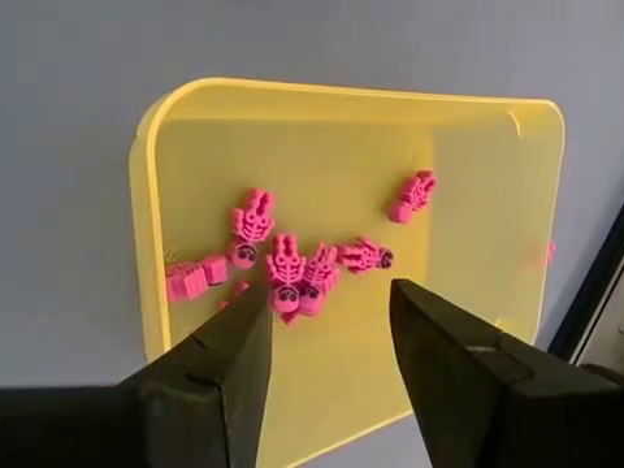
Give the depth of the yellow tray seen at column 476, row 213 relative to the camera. 0.234 m.
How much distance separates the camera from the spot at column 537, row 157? 0.205 m.
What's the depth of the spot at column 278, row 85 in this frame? 0.112 m.
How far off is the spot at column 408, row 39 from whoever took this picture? 0.221 m.
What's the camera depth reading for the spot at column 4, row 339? 0.144 m.
